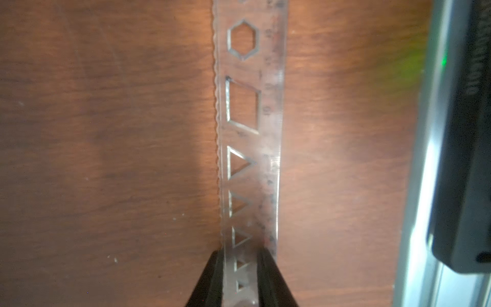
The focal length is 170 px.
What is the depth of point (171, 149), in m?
0.086
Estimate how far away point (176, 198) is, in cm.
9.1
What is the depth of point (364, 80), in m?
0.078
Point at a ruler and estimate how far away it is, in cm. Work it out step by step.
Pixel: (244, 140)
Edges: (217, 153), (280, 153)
Apparent span = 280 - 217 = 63 px
Actual span: about 3.1 cm
Depth = focal length * actual span / apparent span = 170 * 3.1 / 63 = 8.4 cm
